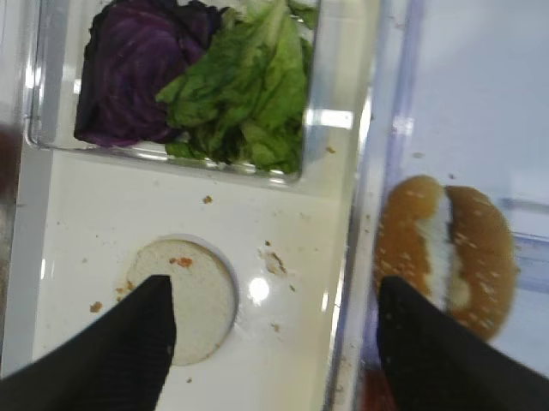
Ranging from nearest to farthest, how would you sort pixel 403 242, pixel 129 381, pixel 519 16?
pixel 129 381, pixel 403 242, pixel 519 16

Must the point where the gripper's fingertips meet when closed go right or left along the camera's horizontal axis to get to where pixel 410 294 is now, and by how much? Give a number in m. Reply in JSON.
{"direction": "right", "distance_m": 0.033}

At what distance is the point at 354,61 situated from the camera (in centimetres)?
29.9

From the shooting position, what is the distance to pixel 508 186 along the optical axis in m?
0.28

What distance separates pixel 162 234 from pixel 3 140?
150 mm

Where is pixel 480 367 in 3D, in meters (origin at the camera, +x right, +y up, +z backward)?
(0.036, -0.031, -0.074)

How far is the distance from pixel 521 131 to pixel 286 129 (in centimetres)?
15.7

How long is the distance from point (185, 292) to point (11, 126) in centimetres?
19.8

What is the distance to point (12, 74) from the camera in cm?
34.7

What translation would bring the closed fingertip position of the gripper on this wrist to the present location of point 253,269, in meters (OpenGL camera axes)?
(-0.018, -0.025, -0.198)

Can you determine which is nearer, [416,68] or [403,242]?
[403,242]

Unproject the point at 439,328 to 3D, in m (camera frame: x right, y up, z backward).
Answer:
(0.034, -0.028, -0.088)

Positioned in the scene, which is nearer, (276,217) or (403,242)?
(403,242)

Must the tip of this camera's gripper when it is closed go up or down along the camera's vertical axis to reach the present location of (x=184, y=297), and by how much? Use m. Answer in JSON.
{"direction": "down", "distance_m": 0.045}

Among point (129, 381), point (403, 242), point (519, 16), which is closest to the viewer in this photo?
point (129, 381)

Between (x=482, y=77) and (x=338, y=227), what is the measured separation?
0.464 ft

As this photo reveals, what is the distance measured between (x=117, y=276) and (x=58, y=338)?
0.08 metres

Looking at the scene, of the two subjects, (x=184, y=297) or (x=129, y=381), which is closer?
(x=129, y=381)

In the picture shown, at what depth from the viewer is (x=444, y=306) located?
0.21 m

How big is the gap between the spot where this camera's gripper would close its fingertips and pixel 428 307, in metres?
0.04

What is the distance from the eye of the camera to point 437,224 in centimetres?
20.8

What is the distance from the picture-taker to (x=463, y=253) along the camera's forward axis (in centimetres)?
21.5

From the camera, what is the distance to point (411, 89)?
11.59 inches

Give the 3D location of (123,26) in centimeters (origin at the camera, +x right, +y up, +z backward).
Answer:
(-10.5, 11.4, -29.0)

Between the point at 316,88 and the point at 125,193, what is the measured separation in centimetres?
17.1

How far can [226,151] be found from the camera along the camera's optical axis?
0.29 meters

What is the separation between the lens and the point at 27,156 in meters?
0.34
